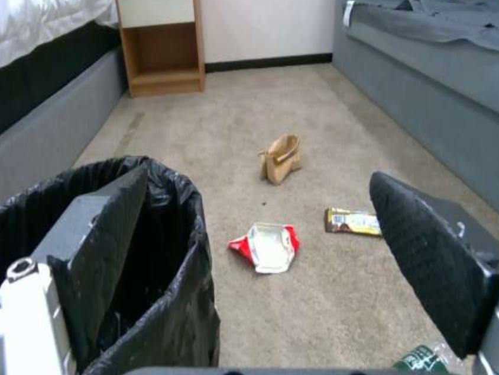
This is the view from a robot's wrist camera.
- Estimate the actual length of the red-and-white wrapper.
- approximately 0.157 m
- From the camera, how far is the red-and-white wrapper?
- approximately 0.633 m
